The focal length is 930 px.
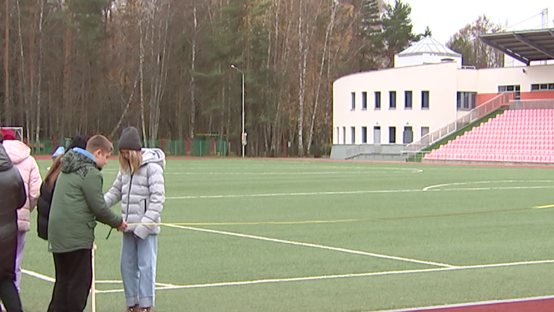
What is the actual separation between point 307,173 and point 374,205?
21.0m

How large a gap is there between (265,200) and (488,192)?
27.3 feet

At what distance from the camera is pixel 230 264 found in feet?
44.8

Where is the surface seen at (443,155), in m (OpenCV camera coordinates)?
(12.41, -0.02, 69.75)

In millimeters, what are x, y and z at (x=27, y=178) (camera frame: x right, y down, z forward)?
(-2585, 232, 9560)

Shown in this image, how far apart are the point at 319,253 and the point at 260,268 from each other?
196cm

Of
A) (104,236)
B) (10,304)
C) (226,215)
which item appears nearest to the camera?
(10,304)

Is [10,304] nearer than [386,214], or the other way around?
[10,304]

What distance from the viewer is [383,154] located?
76.1 meters

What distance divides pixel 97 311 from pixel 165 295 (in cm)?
123

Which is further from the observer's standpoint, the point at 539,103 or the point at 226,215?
the point at 539,103

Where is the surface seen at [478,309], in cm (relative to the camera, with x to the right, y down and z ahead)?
(211, 160, 979)

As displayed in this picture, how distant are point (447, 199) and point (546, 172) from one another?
2321 centimetres

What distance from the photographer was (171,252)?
1502cm

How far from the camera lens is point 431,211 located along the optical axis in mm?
23362

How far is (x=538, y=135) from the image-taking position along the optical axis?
224ft

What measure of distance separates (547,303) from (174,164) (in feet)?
176

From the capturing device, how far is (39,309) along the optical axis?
32.1ft

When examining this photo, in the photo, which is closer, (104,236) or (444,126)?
(104,236)

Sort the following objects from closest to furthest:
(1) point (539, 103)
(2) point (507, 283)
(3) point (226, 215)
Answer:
1. (2) point (507, 283)
2. (3) point (226, 215)
3. (1) point (539, 103)

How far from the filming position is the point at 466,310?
9702 millimetres

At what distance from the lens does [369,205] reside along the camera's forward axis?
83.1ft

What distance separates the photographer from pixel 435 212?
22956 millimetres
